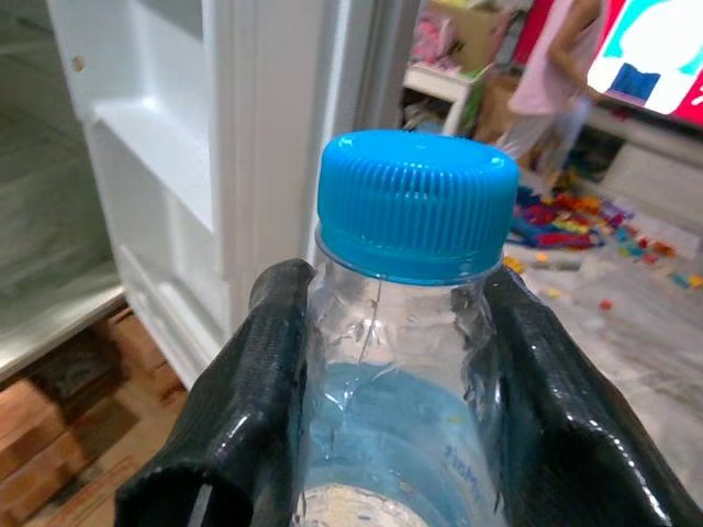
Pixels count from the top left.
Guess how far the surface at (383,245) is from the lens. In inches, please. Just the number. 2.5
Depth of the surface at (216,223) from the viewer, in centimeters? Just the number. 37.1
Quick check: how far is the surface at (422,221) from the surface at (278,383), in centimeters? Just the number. 3.2
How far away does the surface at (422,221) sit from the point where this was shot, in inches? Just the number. 2.4
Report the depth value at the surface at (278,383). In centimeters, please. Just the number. 6.7
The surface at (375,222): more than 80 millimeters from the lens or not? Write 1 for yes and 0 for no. 0
